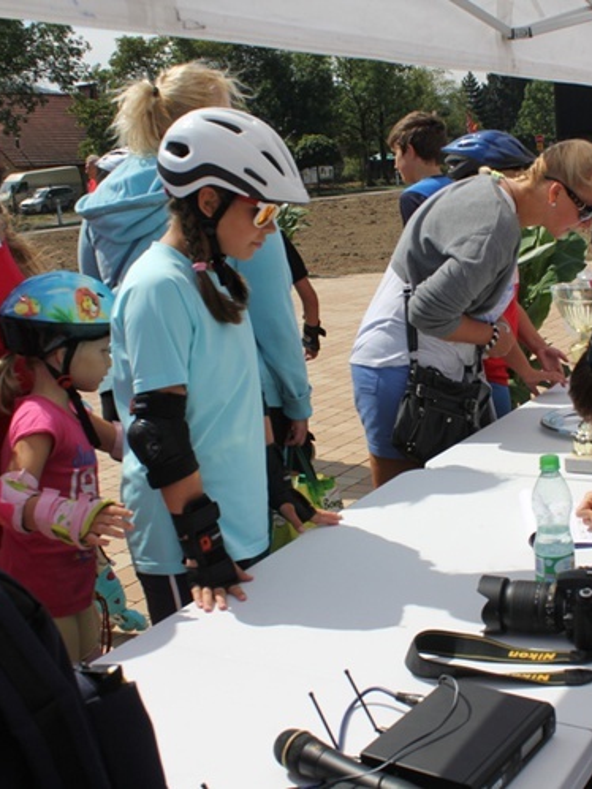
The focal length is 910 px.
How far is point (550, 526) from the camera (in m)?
2.141
